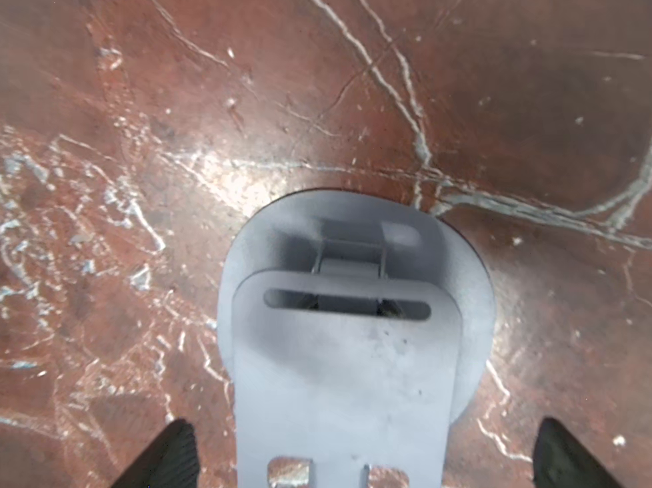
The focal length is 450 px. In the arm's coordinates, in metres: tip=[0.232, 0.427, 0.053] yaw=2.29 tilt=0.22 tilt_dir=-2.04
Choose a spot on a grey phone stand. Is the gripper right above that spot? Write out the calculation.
Grey phone stand: pixel (341, 359)
Where the gripper would land: (370, 366)
Gap right in the picture ≈ -0.007 m
Gap up in the picture ≈ 0.002 m
Picture right, in the arm's axes = (cos(yaw), sin(yaw)) = (cos(2.29), sin(2.29)) = (-0.659, 0.752)
Picture up, in the arm's axes = (-sin(yaw), cos(yaw)) = (-0.752, -0.659)
Move = gap right × picture right + gap up × picture up = -0.007 × (-0.659, 0.752) + 0.002 × (-0.752, -0.659) = (0.003, -0.007) m
New position = tip + move = (0.232, 0.427) + (0.003, -0.007) = (0.235, 0.420) m
Length of the move = √(0.003² + (-0.007)²) = 0.008 m
Lined up (within 0.02 m)? 0.008 < 0.02, so yes
